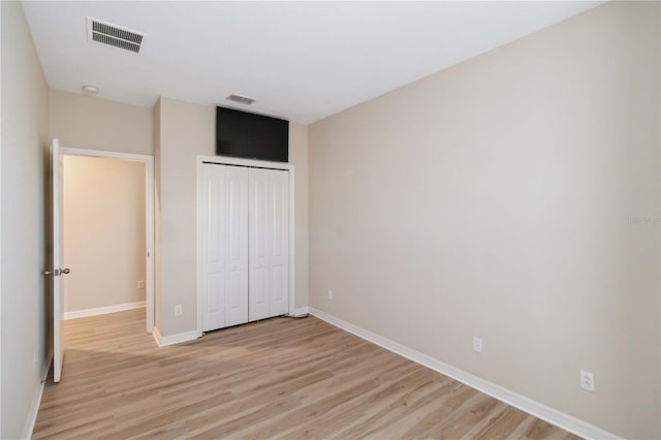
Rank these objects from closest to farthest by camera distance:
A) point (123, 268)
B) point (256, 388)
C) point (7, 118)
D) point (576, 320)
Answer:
point (7, 118), point (576, 320), point (256, 388), point (123, 268)

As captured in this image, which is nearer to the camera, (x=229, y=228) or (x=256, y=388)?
(x=256, y=388)

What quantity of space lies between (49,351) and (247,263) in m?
2.09

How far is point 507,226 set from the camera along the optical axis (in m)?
2.52

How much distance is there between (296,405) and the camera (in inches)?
97.3

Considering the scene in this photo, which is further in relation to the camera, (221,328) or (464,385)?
(221,328)

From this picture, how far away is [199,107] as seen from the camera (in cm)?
385

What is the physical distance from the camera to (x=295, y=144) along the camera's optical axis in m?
4.65

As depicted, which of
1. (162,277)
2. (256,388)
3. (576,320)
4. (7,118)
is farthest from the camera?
(162,277)

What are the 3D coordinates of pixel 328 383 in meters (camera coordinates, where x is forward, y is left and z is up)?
(2.78, 0.01, -1.37)

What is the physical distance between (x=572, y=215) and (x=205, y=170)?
3573 millimetres

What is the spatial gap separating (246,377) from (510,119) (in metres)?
3.01

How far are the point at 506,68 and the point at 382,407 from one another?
2707 millimetres

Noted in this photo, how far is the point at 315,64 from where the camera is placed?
284cm

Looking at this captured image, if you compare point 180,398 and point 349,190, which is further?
point 349,190

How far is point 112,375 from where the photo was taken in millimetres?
2904

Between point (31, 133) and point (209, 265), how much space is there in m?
2.09

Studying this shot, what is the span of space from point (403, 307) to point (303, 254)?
183cm

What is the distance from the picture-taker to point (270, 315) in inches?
176

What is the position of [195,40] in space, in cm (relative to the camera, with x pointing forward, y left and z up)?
(244, 100, 132)

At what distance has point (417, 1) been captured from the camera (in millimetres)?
2008

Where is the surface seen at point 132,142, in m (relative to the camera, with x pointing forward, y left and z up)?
(3.76, 2.25, 0.89)

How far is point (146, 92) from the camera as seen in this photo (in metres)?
3.44
